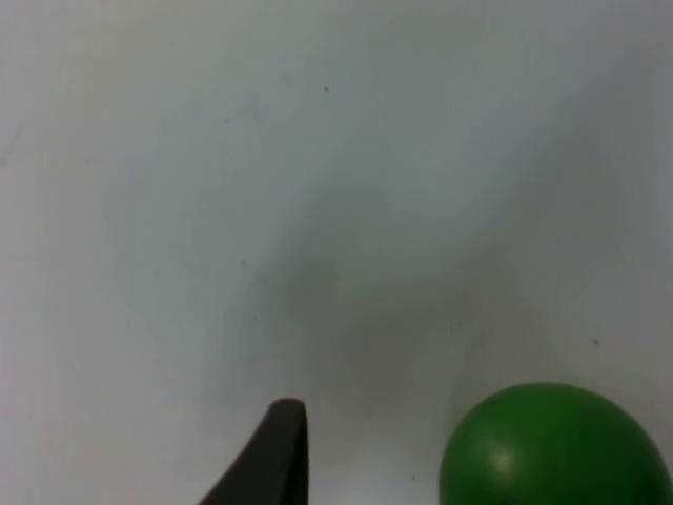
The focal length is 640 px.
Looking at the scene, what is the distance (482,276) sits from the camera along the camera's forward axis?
0.15 meters

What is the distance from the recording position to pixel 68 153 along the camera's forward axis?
0.15 meters

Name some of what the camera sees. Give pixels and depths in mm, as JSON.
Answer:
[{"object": "white table", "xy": [264, 189], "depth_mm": 152}, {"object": "green ball", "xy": [551, 446], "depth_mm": 111}]

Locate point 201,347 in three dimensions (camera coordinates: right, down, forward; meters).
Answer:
(-0.031, 0.018, 0.150)

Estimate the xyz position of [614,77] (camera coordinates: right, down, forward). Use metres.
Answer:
(0.065, -0.045, 0.151)

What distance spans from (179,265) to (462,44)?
0.279ft

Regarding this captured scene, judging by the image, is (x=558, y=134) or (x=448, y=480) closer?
(x=448, y=480)

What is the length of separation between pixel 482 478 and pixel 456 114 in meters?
0.08

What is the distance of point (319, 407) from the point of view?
0.484 ft

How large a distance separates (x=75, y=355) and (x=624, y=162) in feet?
0.44

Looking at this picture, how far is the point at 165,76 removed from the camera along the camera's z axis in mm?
155

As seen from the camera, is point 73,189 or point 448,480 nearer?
point 448,480

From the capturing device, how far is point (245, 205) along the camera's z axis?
15.2 cm

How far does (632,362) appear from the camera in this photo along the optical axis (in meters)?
0.14

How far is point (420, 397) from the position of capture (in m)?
0.15

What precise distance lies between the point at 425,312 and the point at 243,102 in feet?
0.22

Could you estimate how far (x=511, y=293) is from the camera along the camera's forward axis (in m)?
0.15
